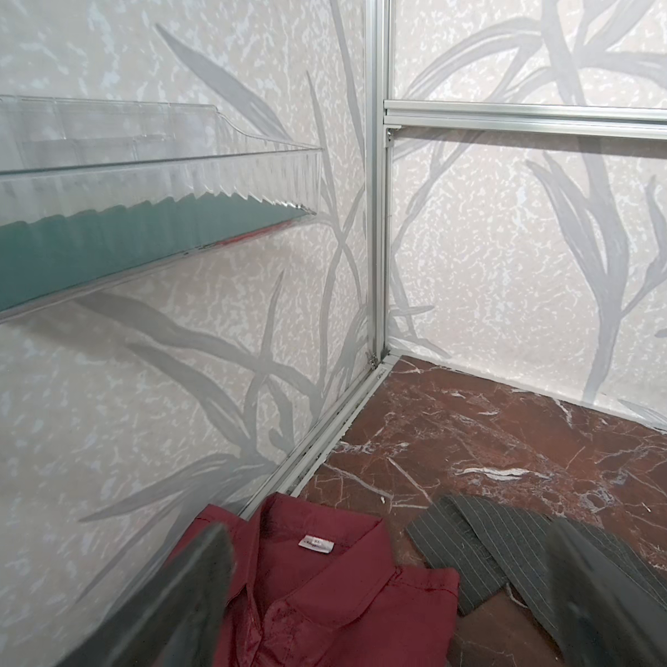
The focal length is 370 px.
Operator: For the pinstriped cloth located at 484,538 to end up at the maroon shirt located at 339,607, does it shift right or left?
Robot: Left
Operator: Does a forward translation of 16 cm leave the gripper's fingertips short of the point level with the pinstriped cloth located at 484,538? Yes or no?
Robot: Yes
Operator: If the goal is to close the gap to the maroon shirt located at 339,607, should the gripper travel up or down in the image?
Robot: Down
